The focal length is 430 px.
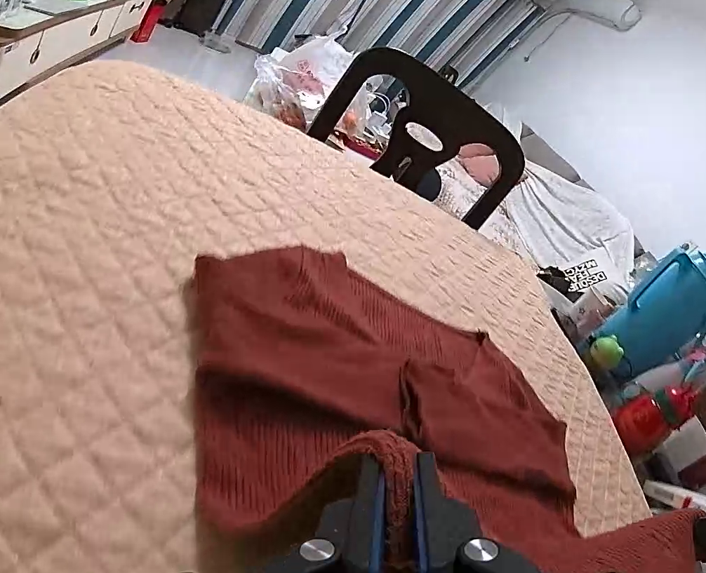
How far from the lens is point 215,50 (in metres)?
3.08

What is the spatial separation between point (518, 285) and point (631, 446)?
1.082ft

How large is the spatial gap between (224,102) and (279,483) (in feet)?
1.65

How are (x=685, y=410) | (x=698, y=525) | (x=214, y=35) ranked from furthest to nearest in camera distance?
(x=214, y=35) > (x=685, y=410) > (x=698, y=525)

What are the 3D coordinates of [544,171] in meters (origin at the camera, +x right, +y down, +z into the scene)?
(1.234, -0.797, 2.589)

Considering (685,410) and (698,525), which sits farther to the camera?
(685,410)

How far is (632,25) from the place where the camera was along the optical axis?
2.58 metres

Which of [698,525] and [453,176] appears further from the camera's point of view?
[453,176]

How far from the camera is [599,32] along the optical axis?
9.456 ft

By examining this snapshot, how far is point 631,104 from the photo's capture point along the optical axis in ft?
7.84

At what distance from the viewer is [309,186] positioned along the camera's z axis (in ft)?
1.62

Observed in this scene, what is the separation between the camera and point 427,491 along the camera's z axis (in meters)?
0.10

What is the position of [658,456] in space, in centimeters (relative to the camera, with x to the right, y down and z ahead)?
(52.9, 27.9, 56.8)

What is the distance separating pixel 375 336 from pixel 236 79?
10.161 feet

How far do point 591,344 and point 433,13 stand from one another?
3.94 meters

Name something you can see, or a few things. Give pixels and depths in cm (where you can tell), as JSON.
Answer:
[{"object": "black chair", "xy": [424, 143], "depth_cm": 80.9}, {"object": "rust-red knit sweater", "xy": [332, 374], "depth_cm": 28.5}, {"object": "quilted peach table cover", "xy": [17, 360]}]

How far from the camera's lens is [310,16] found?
343.7 cm

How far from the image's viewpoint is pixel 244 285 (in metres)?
0.29
